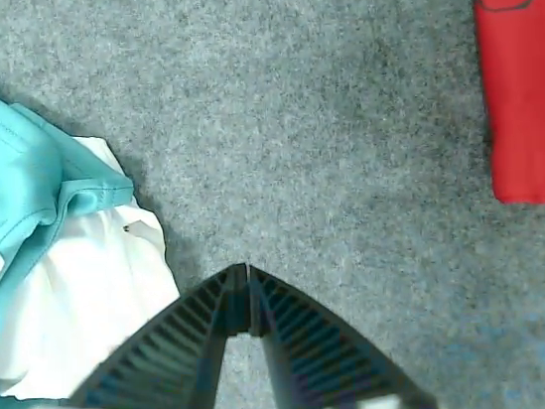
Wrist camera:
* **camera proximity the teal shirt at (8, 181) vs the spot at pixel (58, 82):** The teal shirt at (8, 181)
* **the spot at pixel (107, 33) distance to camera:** 242 mm
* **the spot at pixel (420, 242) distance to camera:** 247 mm
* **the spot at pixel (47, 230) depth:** 214 mm
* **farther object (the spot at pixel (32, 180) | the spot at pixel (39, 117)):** The spot at pixel (39, 117)
